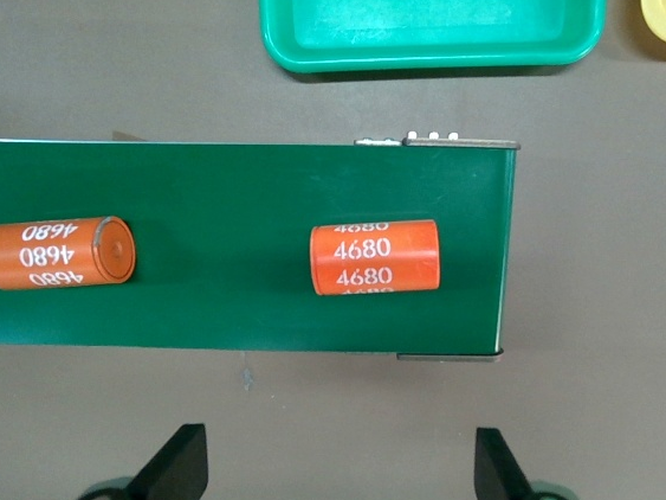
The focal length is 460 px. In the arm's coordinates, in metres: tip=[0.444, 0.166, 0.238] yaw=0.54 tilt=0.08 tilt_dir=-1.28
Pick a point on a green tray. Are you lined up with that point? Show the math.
Green tray: pixel (432, 27)
Going straight down, the gripper lands at: (362, 309)
Error right in the picture ≈ 0.056 m
Error up in the picture ≈ 0.209 m
Picture right, in the arm's axes = (cos(yaw), sin(yaw)) = (cos(0.54), sin(0.54)) = (0.858, 0.514)
Picture up, in the arm's axes = (-sin(yaw), cos(yaw)) = (-0.514, 0.858)
Move = error right × picture right + error up × picture up = 0.056 × (0.858, 0.514) + 0.209 × (-0.514, 0.858) = (-0.059, 0.208) m
Target = tip + move = (0.444, 0.166) + (-0.059, 0.208) = (0.385, 0.374) m
Distance to move = √((-0.059)² + 0.208²) = 0.216 m
Lined up (within 0.02 m)? 0.216 ≥ 0.02, so no
